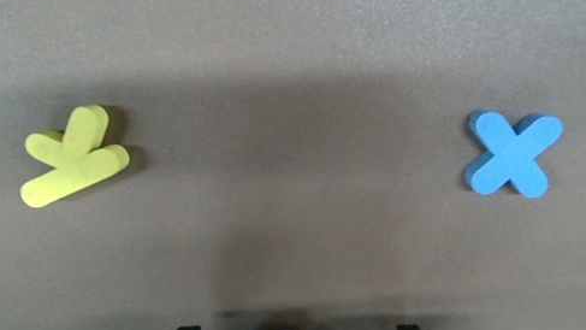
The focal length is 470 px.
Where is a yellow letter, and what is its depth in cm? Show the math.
Location: (74, 157)
Edges: (53, 131), (81, 189)
Size in the image = sqrt((81 - 53)^2 + (189 - 131)^2) = 64 px
Physical size ≈ 2.0 cm
Distance from the camera = focal length * physical size / size in the image = 470 * 2.0 / 64 = 14.7 cm
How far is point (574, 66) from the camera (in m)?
0.13
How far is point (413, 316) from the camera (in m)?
0.15
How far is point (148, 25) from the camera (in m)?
0.14
